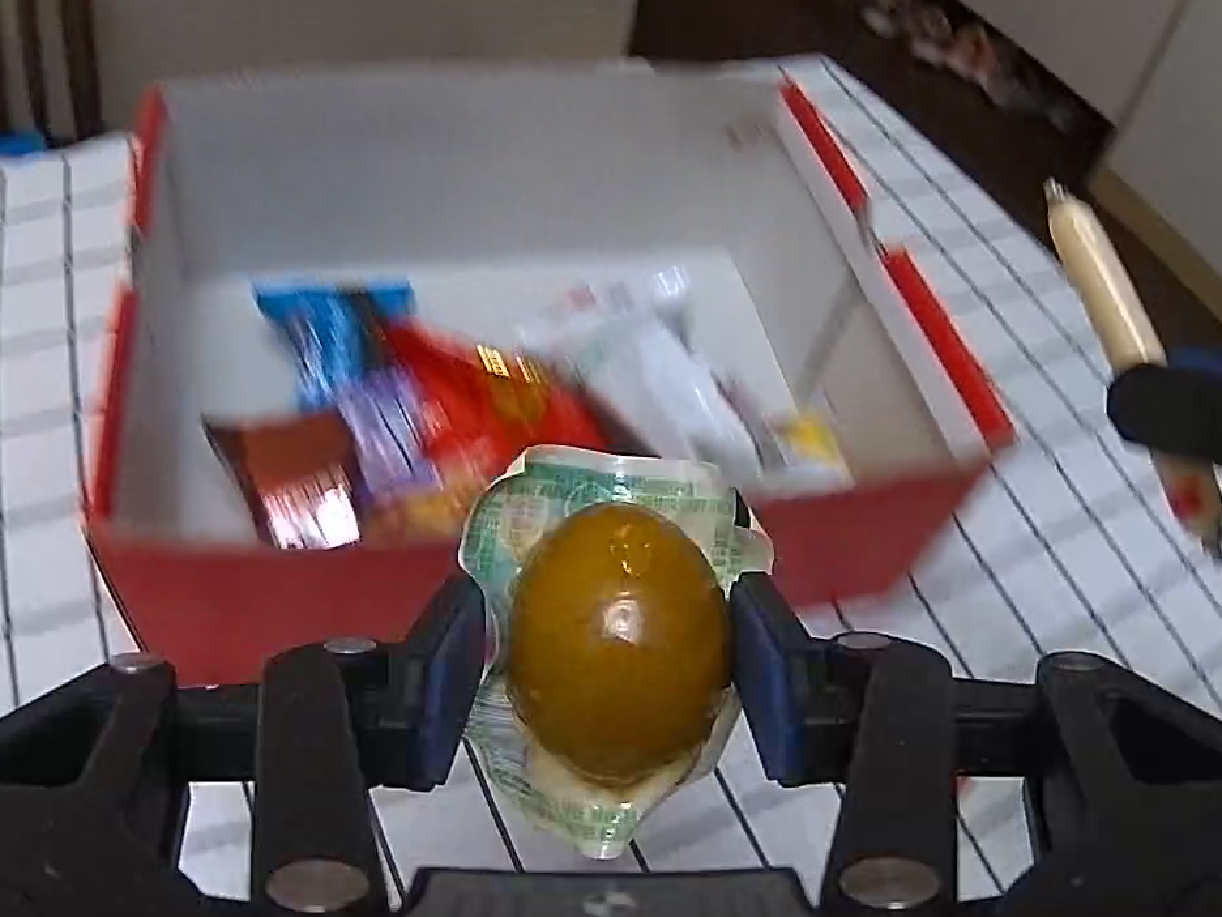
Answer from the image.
Euclidean distance the snack packet located at (547,486) to the red box located at (488,186)	29.8 centimetres
the brown egg located at (619,639) aperture needed	3.0 centimetres
farther one between the red box located at (488,186) and the brown egg located at (619,639)	The red box
